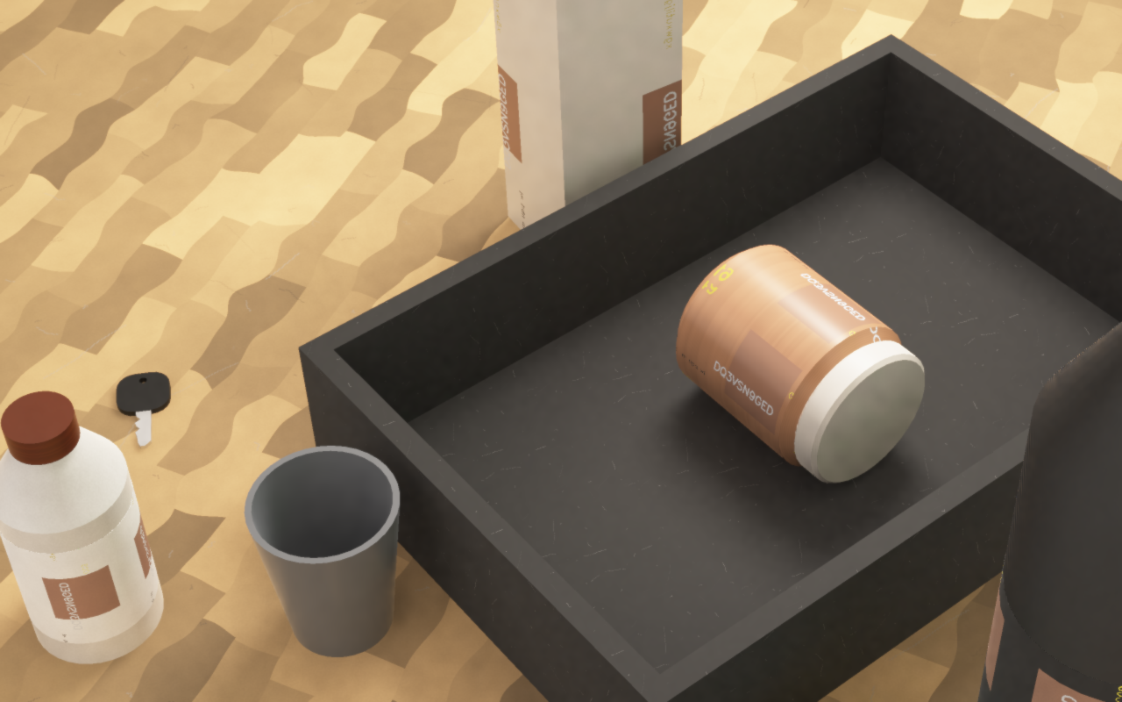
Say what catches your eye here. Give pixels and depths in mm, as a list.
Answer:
- key (143, 400): 1006 mm
- bottle (74, 533): 835 mm

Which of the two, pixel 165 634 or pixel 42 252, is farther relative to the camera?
pixel 42 252

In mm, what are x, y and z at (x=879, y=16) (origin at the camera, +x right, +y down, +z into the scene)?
(195, -205, 1224)

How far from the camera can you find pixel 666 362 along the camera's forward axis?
1.01 metres

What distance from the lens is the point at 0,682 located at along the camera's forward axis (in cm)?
88.8

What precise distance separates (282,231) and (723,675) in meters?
0.42

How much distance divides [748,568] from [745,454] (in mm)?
71

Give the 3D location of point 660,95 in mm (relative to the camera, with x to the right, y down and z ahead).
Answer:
(50, -129, 1012)

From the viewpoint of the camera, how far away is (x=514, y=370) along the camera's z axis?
1012 mm

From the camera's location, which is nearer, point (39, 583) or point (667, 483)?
point (39, 583)

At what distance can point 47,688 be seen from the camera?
0.89 m

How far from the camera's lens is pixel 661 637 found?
2.918 feet

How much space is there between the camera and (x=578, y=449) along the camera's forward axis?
3.189 ft

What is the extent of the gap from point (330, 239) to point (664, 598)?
30.9cm

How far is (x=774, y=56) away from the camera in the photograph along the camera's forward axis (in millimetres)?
1198

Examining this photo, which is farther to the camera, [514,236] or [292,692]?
[514,236]

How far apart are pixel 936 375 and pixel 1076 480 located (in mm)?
365

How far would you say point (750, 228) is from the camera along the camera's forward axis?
108.2cm
